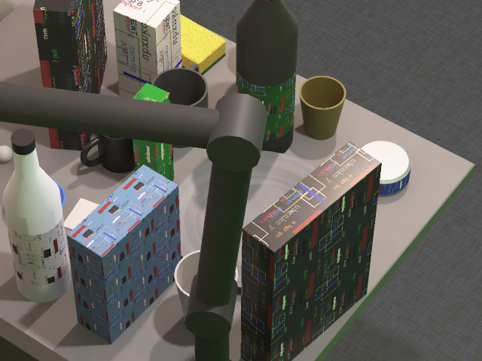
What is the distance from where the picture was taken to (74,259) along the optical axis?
2013 millimetres

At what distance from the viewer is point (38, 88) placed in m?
1.70

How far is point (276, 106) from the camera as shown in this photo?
2.25m

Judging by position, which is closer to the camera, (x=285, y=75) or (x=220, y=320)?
(x=220, y=320)

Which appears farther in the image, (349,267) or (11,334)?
(349,267)

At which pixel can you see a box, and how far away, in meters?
(308, 256), 1.941 meters

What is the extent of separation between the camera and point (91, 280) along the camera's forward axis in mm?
2020

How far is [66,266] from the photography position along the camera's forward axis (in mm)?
2134

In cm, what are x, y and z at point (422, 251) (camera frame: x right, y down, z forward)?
(36.8, 14.4, 312.5)

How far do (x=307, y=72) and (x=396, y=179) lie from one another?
1220 mm

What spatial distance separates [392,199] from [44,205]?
549mm

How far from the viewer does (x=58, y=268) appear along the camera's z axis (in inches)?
83.17

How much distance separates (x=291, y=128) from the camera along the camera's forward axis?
2.32 meters

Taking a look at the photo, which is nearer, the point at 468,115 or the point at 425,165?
the point at 425,165

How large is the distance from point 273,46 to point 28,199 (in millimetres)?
413

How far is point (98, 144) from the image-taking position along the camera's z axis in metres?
2.29

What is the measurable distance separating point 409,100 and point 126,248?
59.65 inches

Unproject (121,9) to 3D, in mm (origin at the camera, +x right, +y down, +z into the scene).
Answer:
(-176, -252, 2274)
